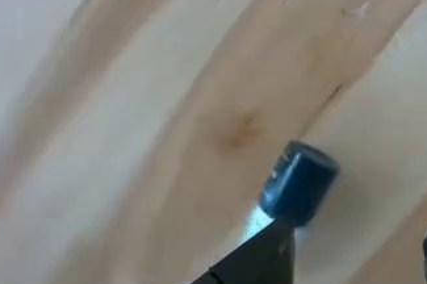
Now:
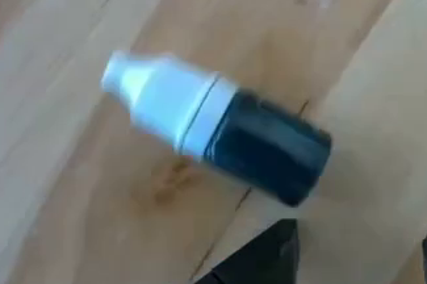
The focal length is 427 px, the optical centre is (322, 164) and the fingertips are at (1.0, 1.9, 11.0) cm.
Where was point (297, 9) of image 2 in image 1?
[340, 18]
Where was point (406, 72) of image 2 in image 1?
[418, 71]
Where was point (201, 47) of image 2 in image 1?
[270, 43]
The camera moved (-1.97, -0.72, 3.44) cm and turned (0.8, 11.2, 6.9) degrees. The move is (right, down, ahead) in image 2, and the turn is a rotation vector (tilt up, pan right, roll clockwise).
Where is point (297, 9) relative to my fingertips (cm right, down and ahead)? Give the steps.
Match in image 1: (340, 18)
Lens distortion: small
Corrected for the turn = (340, 18) rotated by (-0.8, -11.2, -6.9) degrees = (239, 26)
Parallax in x = 239 - 297 = -58 px
Pixels from centre = 239 - 322 = -83 px
Depth = (focal length × move right - pixels from centre × move ahead) / parallax = (427 × (-1.97) - (-83) × 3.44) / (-58) = (-841.19 - (-285.52)) / (-58) = -555.67 / (-58) = 9.6 cm
Right of the camera = (x - centre x) × depth / focal length = (297 - 322) × 9.6 / 427 = -0.6 cm
Down from the camera = (y - centre y) × depth / focal length = (9 - 164) × 9.6 / 427 = -3.5 cm
Offset = (right, down, depth) - fingertips = (-0.6, -3.5, 9.6) - (1.0, 1.9, 11.0) = (-1.6, -5.4, -1.4) cm
Between the fingers? no
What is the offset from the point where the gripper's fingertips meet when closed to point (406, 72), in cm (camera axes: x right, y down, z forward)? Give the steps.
Match in image 1: (418, 71)
Lens distortion: small
Corrected for the turn = (418, 71) rotated by (-0.8, -11.2, -6.9) degrees = (322, 74)
Parallax in x = 322 - 406 = -84 px
Pixels from centre = 322 - 322 = 0 px
Depth = (focal length × move right - pixels from centre × move ahead) / parallax = (427 × (-1.97) - 0 × 3.44) / (-84) = (-841.19 - 0) / (-84) = -841.19 / (-84) = 10.0 cm
Right of the camera = (x - centre x) × depth / focal length = (406 - 322) × 10.0 / 427 = 2.0 cm
Down from the camera = (y - centre y) × depth / focal length = (72 - 164) × 10.0 / 427 = -2.2 cm
Offset = (right, down, depth) - fingertips = (2.0, -2.2, 10.0) - (1.0, 1.9, 11.0) = (1.0, -4.1, -1.0) cm
Between the fingers? no
